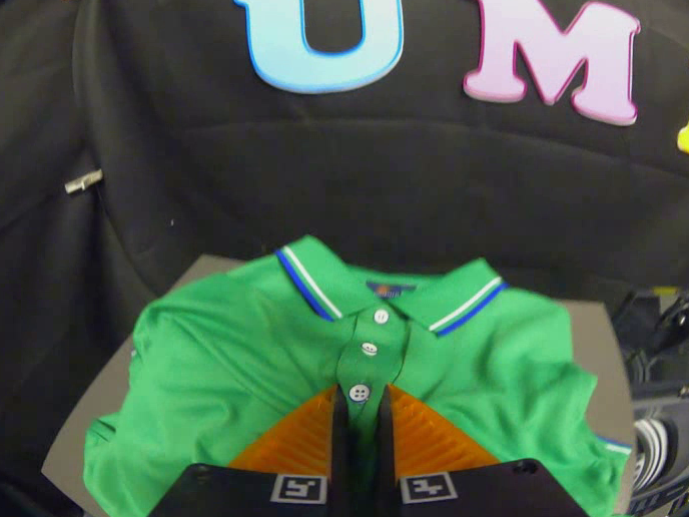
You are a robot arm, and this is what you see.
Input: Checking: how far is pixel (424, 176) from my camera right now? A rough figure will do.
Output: Approx. 613 mm
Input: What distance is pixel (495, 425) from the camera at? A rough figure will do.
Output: Approx. 135 mm
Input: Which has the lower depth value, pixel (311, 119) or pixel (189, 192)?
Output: Pixel (311, 119)
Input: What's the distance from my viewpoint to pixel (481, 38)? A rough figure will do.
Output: Approx. 407 mm
